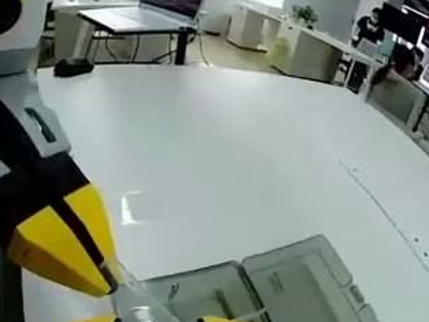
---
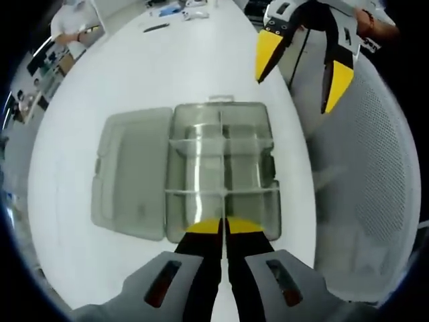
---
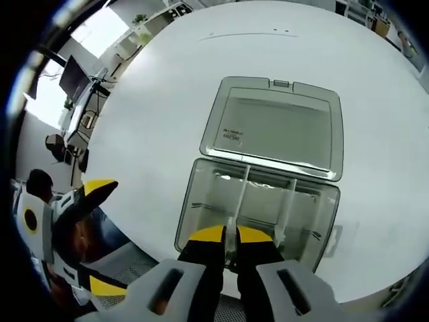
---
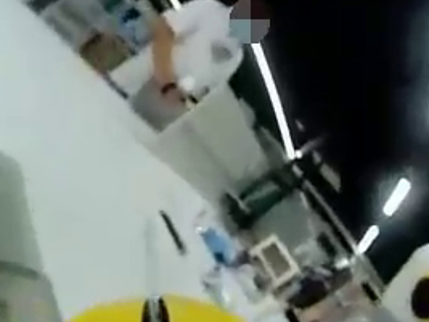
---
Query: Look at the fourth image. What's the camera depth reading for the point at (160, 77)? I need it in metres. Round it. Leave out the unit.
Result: 1.45
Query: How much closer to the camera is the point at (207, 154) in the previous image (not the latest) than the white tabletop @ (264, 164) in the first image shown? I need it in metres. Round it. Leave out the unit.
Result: 0.32
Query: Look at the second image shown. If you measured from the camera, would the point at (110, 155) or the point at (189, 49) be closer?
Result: point at (110, 155)
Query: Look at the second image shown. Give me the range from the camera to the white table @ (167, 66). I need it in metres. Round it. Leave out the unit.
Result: 0.26
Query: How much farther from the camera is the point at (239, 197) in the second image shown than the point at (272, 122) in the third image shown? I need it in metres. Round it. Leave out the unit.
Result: 0.03
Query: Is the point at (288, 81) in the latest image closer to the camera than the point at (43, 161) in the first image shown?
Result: Nope.
